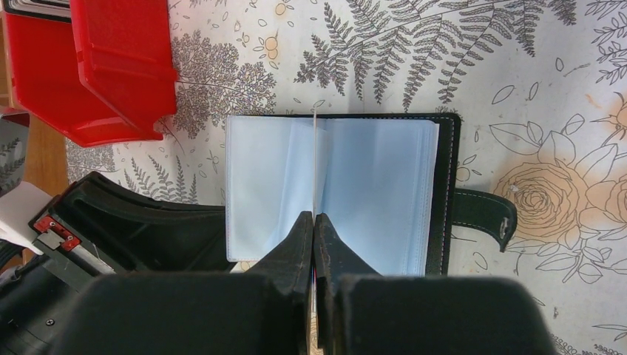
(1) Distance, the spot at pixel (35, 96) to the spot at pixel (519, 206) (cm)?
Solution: 38.3
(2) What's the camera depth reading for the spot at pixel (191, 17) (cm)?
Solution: 26.9
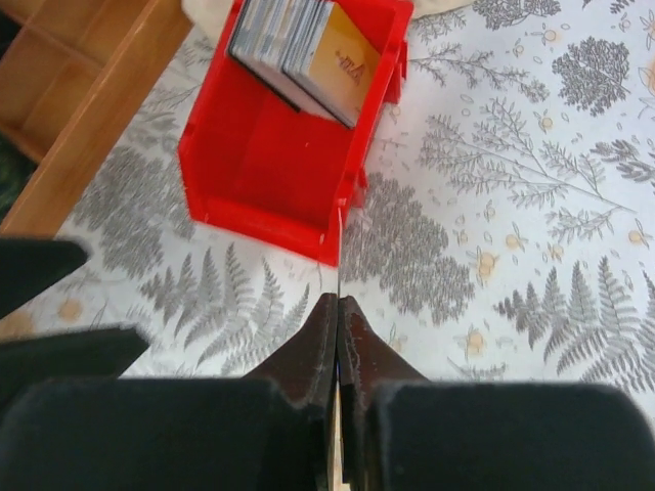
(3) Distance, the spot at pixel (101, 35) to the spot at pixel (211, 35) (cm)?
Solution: 12.6
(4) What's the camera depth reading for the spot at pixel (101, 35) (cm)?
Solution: 40.4
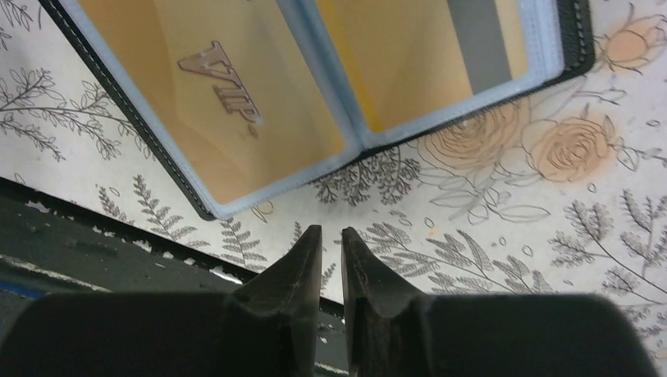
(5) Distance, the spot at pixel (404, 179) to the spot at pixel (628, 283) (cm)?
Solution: 12.0
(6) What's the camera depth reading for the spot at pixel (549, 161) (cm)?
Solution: 13.8
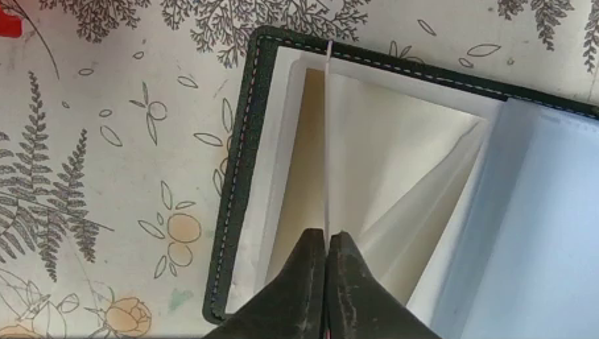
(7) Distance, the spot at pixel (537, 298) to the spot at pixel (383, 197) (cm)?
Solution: 5.5
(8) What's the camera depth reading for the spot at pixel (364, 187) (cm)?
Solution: 17.9
